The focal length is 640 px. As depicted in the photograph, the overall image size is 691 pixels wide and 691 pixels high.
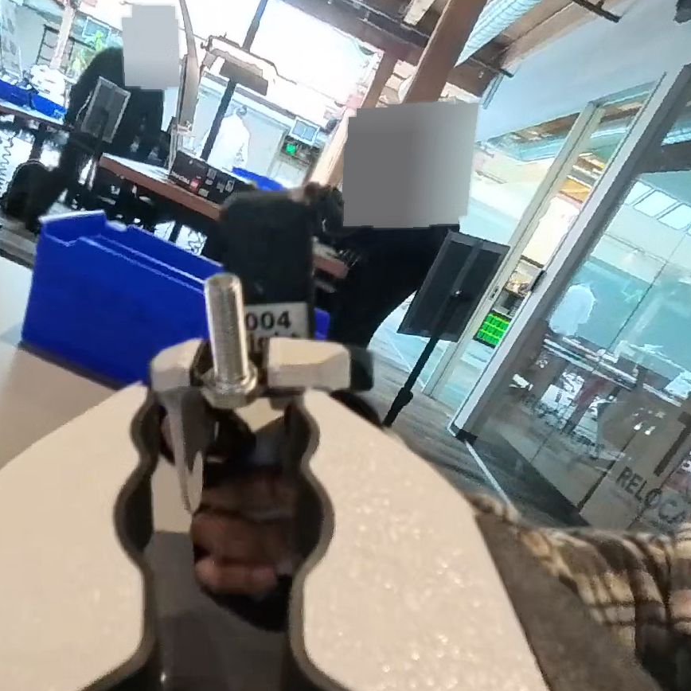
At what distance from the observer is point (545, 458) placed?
4.047m

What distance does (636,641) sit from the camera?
0.412 m

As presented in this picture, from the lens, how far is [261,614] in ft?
0.943

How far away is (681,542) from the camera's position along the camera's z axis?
46.1cm

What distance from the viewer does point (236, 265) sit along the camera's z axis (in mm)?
322

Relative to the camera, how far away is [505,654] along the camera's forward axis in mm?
73

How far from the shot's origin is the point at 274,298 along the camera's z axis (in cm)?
32.6
